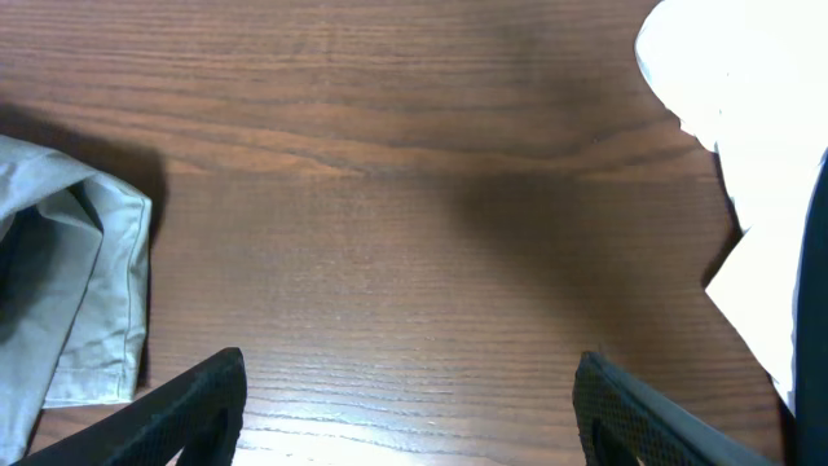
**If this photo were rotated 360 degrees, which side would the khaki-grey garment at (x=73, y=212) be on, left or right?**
left

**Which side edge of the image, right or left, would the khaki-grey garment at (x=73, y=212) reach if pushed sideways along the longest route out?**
right

